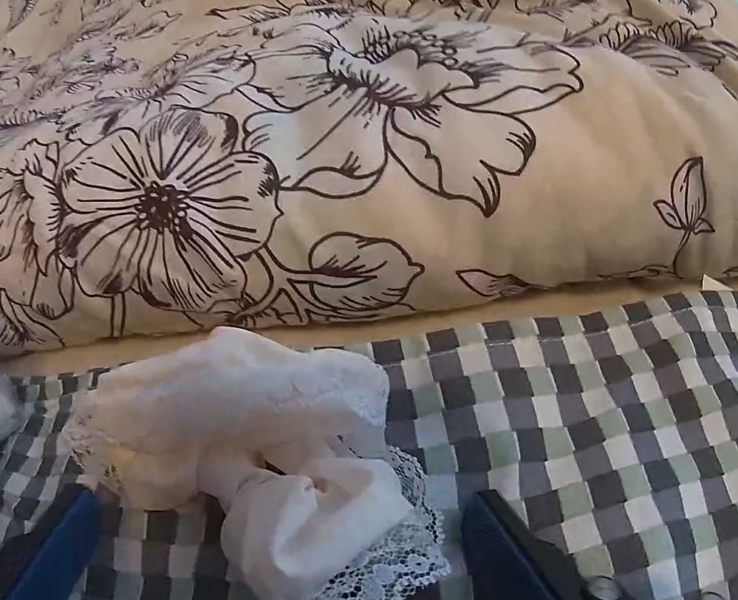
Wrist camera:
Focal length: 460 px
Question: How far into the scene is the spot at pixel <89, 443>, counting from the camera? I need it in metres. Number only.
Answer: 0.105

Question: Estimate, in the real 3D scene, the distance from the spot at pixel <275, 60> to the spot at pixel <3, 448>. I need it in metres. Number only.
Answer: 0.202

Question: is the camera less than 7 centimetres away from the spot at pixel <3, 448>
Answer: no

